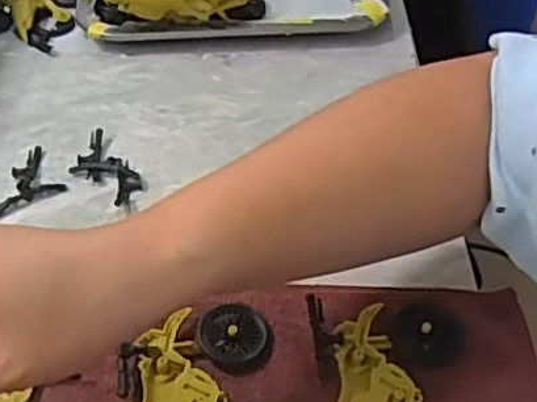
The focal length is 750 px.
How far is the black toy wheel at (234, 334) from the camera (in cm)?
40.2
